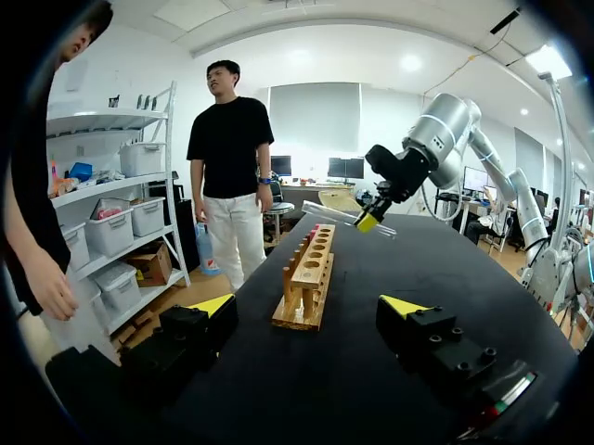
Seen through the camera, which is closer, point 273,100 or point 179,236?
point 179,236

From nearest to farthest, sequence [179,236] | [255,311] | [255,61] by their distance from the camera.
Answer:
[255,311] < [179,236] < [255,61]

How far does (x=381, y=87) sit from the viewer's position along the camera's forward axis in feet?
7.213

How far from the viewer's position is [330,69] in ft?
6.371

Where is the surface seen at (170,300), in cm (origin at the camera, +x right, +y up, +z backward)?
(-111.9, -61.4, -124.2)

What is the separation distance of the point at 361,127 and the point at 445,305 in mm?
2802

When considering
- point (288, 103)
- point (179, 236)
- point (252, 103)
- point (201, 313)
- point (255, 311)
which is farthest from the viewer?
point (288, 103)

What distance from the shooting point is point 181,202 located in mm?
1532

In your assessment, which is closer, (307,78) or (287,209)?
(287,209)

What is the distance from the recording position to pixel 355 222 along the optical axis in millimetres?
380

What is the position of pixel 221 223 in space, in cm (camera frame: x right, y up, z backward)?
(-47.1, 1.4, -101.6)

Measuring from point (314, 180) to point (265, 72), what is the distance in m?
1.762

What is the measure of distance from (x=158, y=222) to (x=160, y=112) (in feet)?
2.715

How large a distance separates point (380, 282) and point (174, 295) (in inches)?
65.48

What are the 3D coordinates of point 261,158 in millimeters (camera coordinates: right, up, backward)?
(-233, 351, -958)

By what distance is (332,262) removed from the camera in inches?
17.90

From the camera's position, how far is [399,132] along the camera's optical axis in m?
2.383

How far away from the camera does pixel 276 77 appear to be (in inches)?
87.02

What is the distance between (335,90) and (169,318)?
123.58 inches

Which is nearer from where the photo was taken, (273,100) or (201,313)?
(201,313)

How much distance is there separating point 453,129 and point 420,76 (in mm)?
2451

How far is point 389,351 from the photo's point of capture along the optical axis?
0.198m

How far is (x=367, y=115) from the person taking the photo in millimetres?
2425
